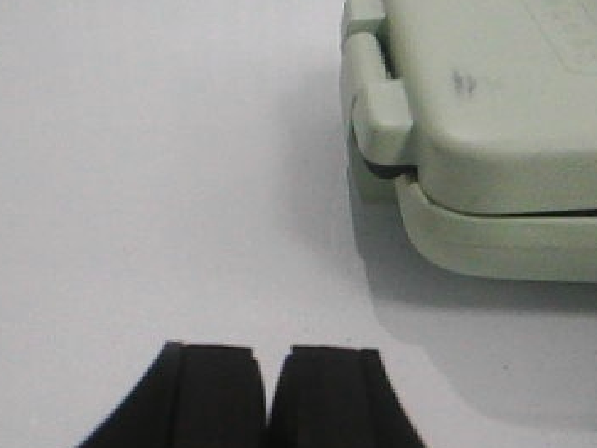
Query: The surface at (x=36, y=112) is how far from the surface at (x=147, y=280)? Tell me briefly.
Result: Around 212 mm.
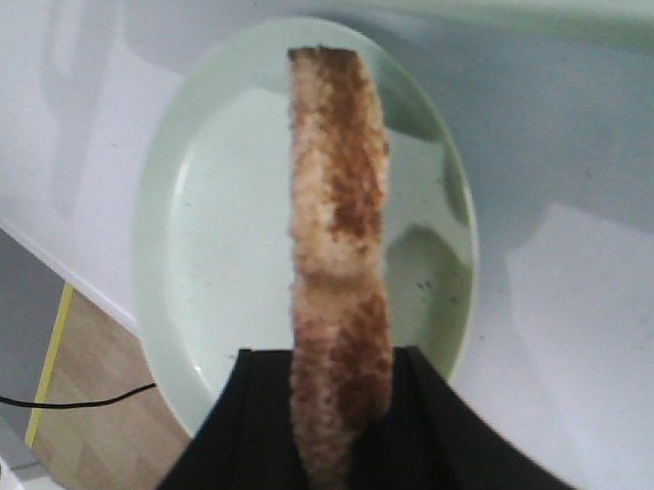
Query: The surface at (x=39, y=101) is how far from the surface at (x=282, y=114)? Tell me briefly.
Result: Around 234 mm.
